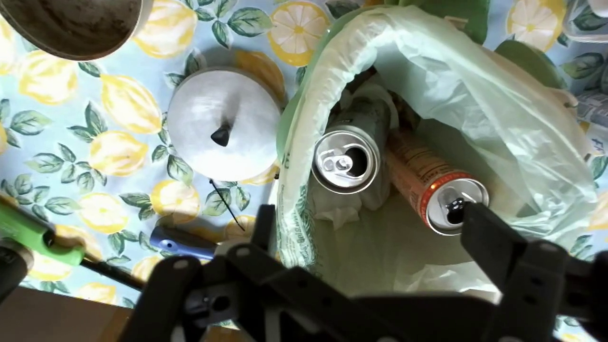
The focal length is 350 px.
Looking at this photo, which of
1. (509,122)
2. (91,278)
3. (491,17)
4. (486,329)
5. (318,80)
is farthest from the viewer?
(91,278)

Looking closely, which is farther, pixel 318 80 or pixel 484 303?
pixel 318 80

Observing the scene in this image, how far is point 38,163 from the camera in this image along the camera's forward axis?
0.49m

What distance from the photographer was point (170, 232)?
20.65 inches

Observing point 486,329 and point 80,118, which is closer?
point 486,329

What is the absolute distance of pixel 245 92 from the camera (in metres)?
0.43

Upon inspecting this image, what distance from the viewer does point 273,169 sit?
1.623ft

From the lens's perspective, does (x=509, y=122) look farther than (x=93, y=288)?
No

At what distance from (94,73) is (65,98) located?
0.183 ft

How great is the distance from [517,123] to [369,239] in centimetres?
22.9

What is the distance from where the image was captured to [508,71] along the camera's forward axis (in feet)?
0.73

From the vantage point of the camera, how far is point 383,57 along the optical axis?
0.938 feet

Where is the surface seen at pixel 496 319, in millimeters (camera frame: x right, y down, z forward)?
(41, 32, 76)

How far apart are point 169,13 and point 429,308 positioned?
440 millimetres

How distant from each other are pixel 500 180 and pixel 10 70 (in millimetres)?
571

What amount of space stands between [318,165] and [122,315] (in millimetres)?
717

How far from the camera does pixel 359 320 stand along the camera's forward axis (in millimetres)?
76

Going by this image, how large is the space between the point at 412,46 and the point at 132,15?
345 mm

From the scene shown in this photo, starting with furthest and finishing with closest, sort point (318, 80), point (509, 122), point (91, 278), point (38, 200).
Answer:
point (91, 278), point (38, 200), point (318, 80), point (509, 122)

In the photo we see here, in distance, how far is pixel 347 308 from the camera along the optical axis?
0.08 m

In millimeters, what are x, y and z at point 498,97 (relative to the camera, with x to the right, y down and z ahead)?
(121, -48, 221)

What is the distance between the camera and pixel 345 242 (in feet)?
1.37

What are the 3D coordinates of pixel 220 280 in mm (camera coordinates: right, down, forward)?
(-27, 34, 110)
